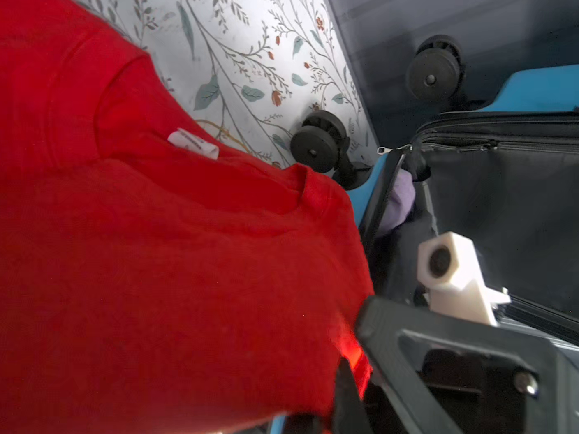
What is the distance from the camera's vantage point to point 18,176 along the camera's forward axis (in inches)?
6.04

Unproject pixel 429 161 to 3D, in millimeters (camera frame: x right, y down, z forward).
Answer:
(176, -64, 326)

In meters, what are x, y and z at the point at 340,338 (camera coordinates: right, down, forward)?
(0.019, 0.040, 0.097)

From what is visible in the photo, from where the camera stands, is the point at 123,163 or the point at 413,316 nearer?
the point at 413,316

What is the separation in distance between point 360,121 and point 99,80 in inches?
14.91

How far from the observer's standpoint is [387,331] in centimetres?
9.2

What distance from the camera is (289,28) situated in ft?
1.092

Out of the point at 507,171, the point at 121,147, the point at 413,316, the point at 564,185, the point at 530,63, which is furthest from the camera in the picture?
the point at 530,63

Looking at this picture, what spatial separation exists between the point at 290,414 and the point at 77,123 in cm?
17.7

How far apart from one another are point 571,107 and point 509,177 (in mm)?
85

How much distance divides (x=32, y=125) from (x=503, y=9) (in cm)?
48.2

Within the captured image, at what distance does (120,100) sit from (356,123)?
0.354 m

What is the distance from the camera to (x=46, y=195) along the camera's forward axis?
0.151 m

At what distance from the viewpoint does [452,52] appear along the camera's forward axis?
284mm

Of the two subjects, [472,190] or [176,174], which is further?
[472,190]

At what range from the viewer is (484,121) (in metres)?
0.243

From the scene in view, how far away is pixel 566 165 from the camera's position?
0.738ft

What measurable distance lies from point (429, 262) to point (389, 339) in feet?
0.375

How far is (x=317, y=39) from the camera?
1.223 feet

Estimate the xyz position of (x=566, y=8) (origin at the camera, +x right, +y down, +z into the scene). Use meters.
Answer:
(0.332, -0.235, 0.290)

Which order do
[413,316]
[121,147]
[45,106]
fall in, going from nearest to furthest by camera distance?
[413,316]
[45,106]
[121,147]

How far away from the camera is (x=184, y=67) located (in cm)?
24.3

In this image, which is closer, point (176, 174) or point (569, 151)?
point (176, 174)
